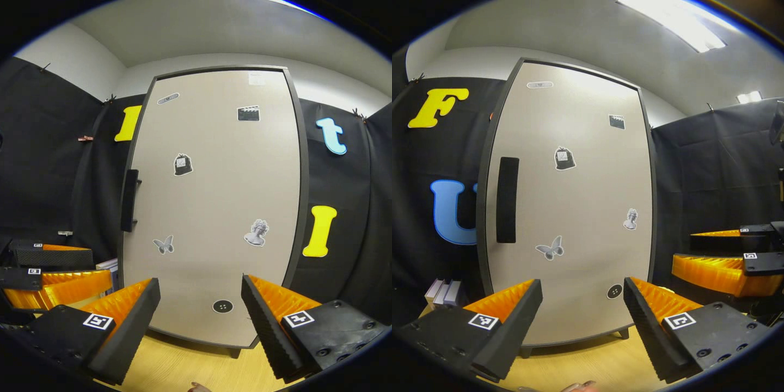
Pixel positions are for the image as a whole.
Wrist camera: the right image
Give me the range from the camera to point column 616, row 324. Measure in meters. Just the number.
0.329
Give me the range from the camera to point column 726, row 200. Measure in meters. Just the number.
0.866
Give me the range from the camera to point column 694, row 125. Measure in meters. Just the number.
1.054
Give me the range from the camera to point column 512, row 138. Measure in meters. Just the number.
0.281
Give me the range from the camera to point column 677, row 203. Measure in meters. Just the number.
1.170
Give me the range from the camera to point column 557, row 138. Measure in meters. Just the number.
0.319
